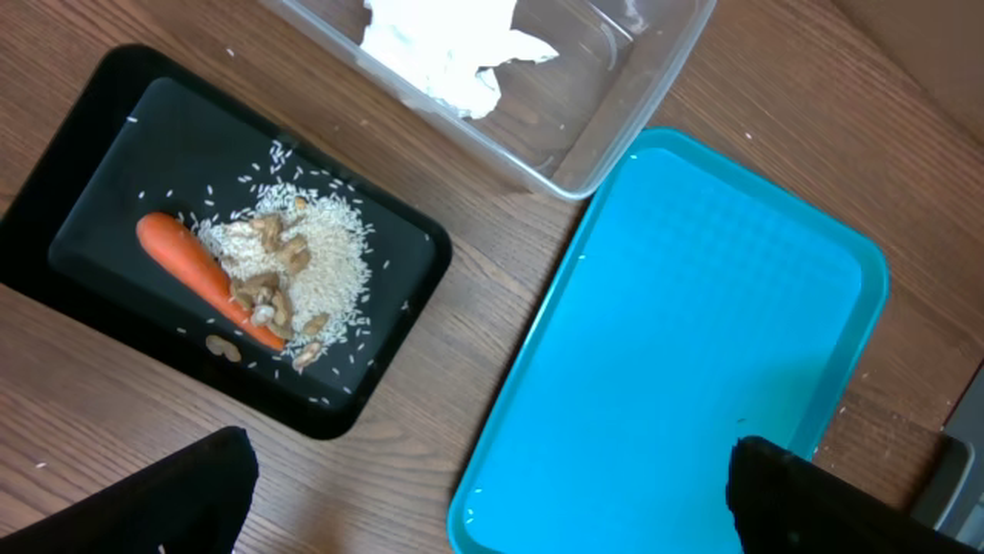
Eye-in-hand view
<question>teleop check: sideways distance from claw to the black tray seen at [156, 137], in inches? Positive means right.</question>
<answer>-10.0</answer>
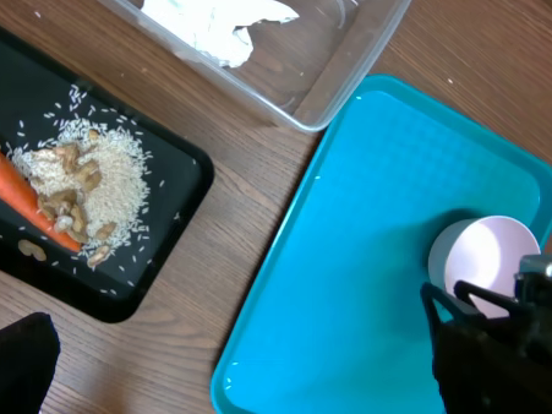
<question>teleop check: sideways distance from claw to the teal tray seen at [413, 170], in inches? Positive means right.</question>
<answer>7.4</answer>
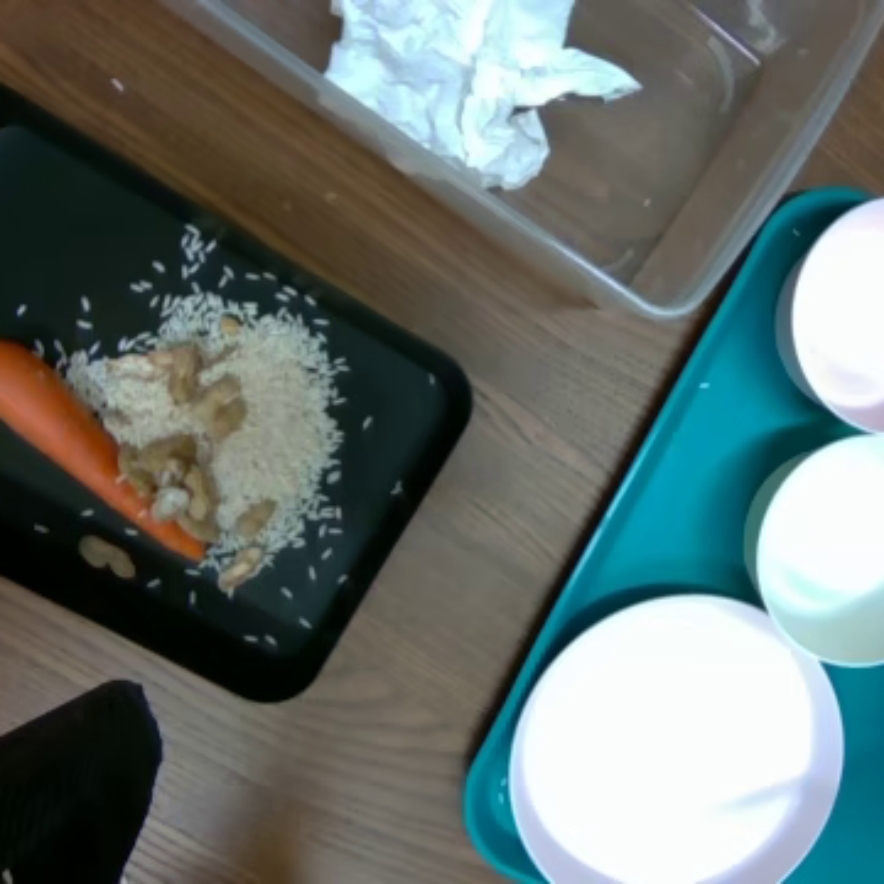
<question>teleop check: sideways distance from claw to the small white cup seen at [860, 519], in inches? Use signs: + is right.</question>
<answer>7.0</answer>
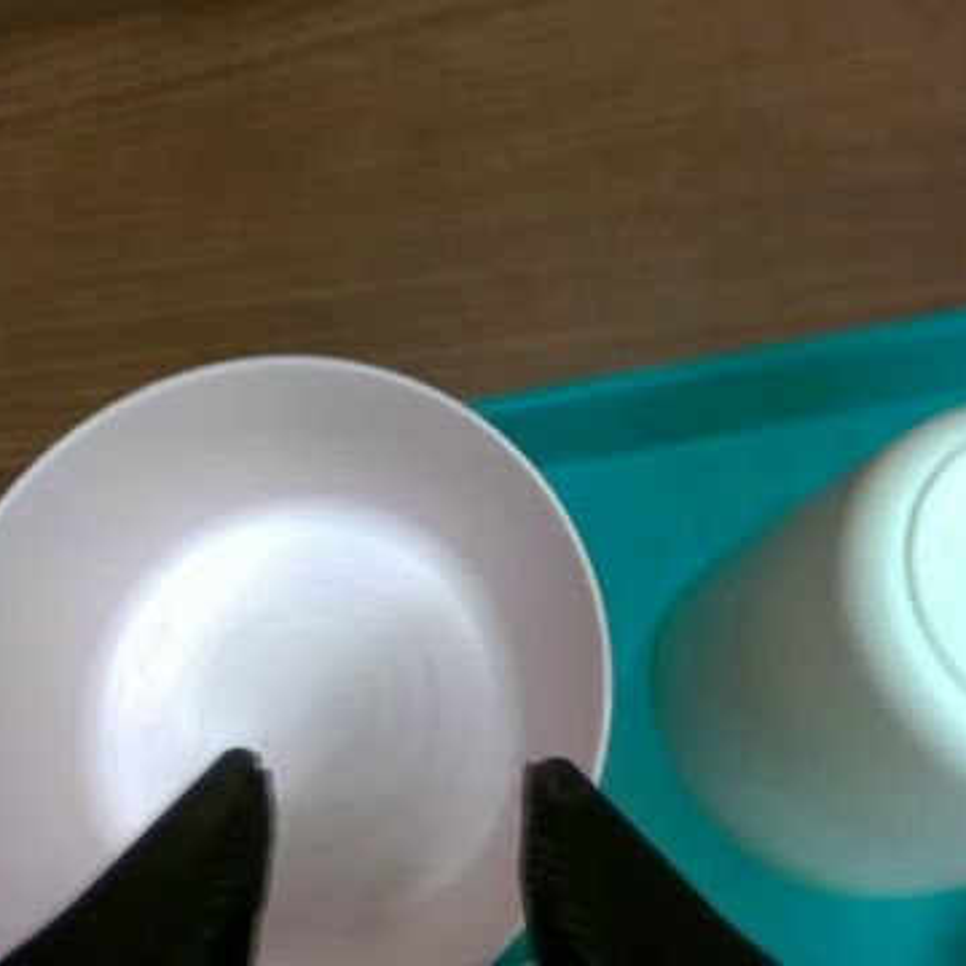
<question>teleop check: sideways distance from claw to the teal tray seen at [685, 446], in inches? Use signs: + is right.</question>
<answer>2.7</answer>
